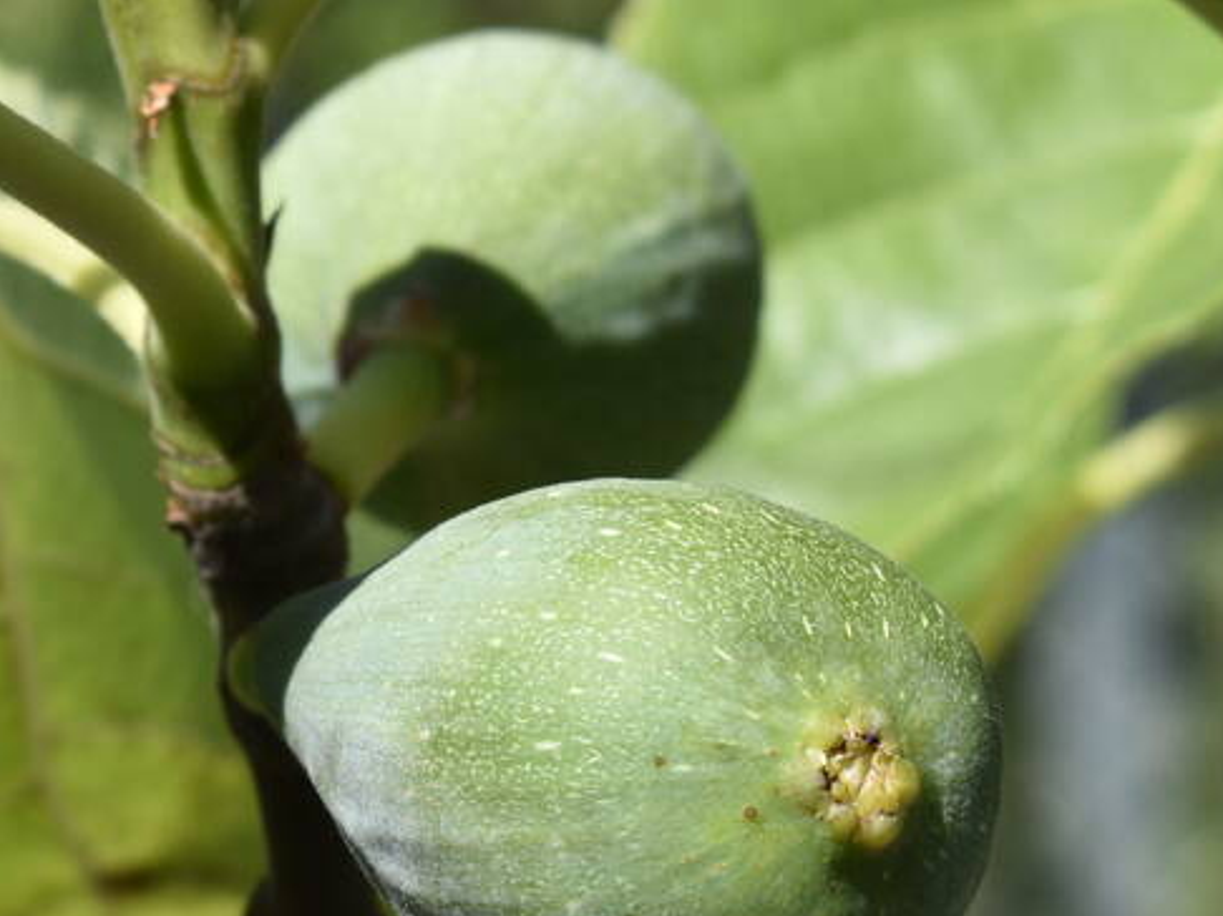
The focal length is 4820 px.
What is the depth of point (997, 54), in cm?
48.8
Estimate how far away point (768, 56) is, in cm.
48.8
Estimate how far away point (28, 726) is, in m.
0.43
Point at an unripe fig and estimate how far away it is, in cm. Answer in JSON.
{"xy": [647, 758], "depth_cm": 28.7}
